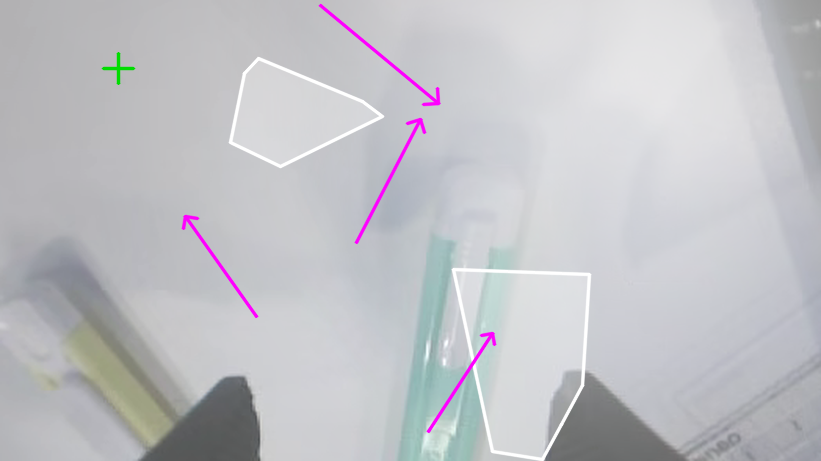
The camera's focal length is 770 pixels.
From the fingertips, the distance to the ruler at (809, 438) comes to 8.0 cm.
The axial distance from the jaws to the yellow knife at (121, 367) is 4.1 cm.
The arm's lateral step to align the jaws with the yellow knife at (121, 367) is 5.8 cm to the left.
